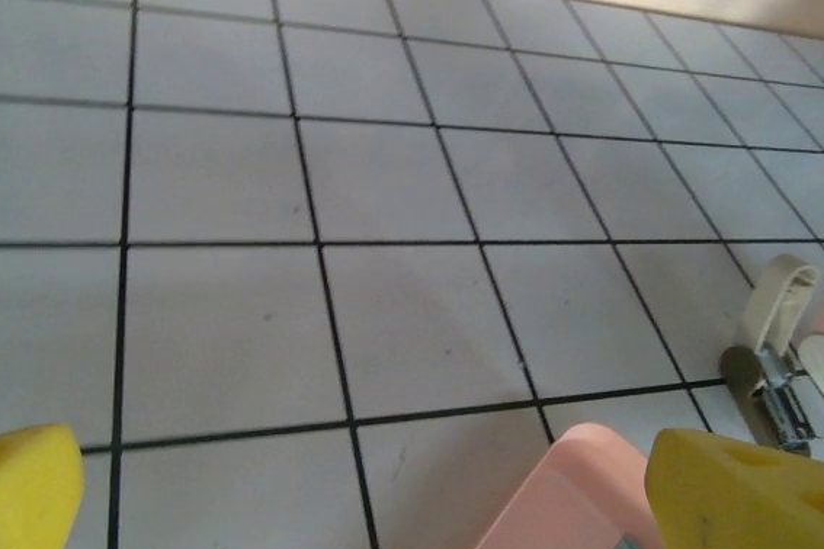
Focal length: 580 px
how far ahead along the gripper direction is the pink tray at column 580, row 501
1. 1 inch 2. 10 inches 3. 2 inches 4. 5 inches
4.
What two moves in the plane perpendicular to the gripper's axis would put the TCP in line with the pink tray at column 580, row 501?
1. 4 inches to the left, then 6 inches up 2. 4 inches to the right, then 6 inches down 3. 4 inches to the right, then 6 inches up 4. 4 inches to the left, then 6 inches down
2.
